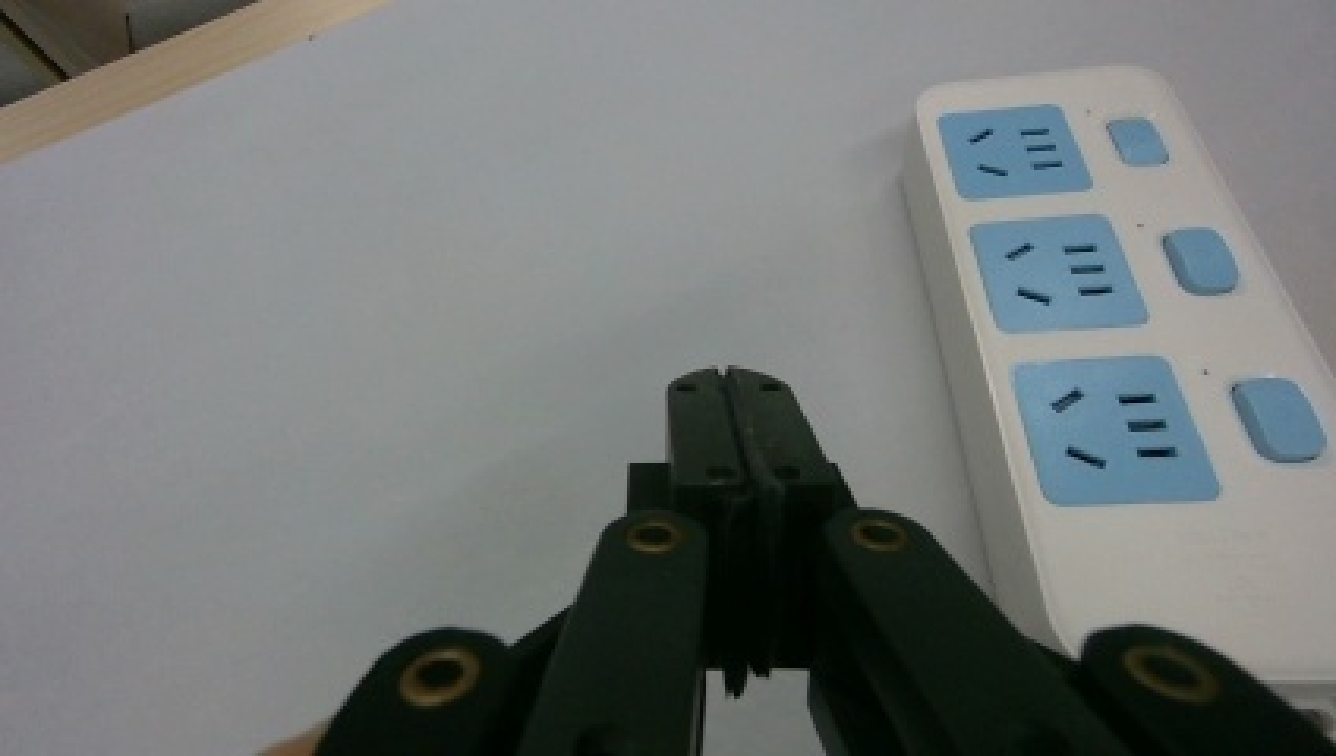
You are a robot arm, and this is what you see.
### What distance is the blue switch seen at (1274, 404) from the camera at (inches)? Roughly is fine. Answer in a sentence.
The blue switch seen at (1274, 404) sits 6 inches from the camera.

